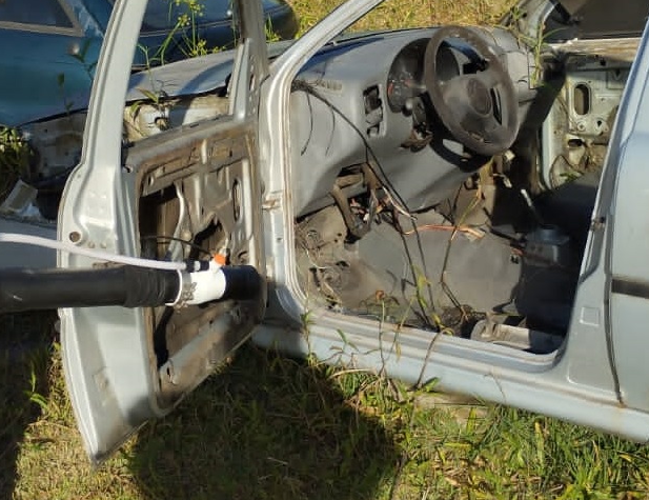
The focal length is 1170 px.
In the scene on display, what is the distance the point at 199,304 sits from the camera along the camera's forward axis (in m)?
3.21

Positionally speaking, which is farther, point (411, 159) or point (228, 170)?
point (411, 159)

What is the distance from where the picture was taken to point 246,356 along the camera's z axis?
4148mm

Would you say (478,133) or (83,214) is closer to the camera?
(83,214)

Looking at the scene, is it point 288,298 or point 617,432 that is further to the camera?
point 288,298

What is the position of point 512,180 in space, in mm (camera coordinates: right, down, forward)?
(757, -279, 4748)

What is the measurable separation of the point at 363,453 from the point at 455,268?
92cm

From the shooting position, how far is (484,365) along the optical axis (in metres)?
3.37

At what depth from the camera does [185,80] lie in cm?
404

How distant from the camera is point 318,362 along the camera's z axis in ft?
12.2

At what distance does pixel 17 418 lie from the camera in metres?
4.15

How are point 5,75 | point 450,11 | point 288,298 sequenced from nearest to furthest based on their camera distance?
point 288,298
point 5,75
point 450,11

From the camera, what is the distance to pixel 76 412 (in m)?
2.85

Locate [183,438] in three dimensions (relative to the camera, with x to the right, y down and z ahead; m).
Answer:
(-0.47, 0.63, 3.93)

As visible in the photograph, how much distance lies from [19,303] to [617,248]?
1453 millimetres

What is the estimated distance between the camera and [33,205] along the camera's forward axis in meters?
4.09

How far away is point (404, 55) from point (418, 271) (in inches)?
30.7

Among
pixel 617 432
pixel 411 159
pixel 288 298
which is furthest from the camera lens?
pixel 411 159

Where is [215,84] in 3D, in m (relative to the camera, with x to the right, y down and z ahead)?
(-0.37, -0.55, 3.92)

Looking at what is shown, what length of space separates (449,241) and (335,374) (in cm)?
90

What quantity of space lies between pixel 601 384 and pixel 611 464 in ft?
1.55

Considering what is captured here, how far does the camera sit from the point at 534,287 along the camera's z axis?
165 inches

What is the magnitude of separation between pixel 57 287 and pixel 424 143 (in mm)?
1990
